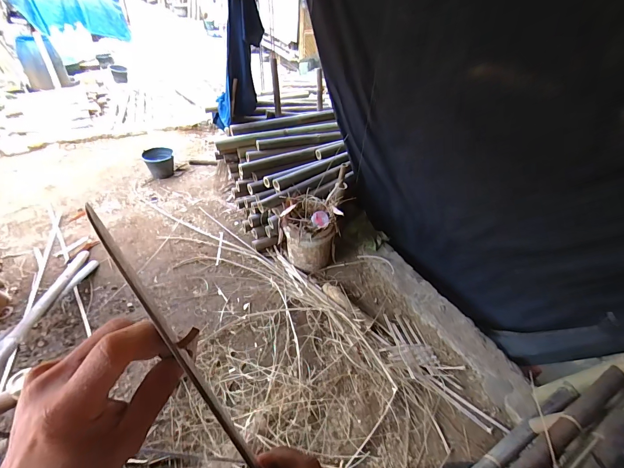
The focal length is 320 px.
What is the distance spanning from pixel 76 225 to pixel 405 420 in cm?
239.2

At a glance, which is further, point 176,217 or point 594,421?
point 176,217

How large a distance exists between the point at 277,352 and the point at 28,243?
1797 millimetres

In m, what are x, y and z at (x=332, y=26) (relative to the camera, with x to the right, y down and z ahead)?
(0.115, -1.168, 1.819)

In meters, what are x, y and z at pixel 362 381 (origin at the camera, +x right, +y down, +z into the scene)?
(0.232, 0.684, 1.492)

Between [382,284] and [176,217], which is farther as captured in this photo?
[176,217]

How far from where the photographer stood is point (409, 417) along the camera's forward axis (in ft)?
4.492

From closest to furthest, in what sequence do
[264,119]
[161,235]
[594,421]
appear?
[594,421] → [161,235] → [264,119]

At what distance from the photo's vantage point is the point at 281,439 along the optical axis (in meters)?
1.267

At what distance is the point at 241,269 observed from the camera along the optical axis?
200.5cm

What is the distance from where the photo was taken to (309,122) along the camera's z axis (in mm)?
2533

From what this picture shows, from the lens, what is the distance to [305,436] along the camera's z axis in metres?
1.297

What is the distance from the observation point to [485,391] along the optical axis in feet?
4.736

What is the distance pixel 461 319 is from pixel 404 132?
104.7 cm

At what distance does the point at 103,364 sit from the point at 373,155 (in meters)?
1.956

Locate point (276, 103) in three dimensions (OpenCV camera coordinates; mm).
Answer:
(-272, -1009, 2488)

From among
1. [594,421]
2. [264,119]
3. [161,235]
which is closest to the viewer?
[594,421]

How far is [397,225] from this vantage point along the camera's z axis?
7.052 ft

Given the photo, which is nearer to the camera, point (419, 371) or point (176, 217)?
point (419, 371)

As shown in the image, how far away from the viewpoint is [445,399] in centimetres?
140.7

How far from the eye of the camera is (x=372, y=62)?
5.644 ft

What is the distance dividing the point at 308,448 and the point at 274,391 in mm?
274

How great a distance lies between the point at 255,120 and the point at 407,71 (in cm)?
124.7
